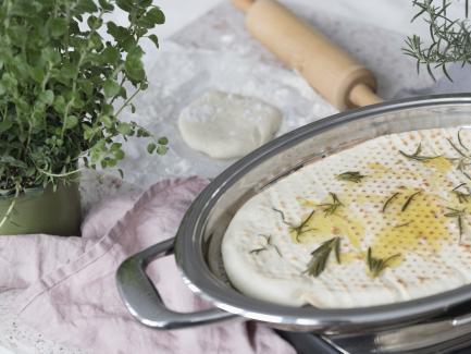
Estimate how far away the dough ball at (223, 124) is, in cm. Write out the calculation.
Opposite edges: (178, 114), (275, 135)
Real span ≈ 11.4 cm
Apparent span = √((275 − 178)² + (135 − 114)²) = 99 px
Focal length ≈ 1480 px
Depth = focal length × real span / apparent span = 1480 × 11.4 / 99 = 170.4 cm
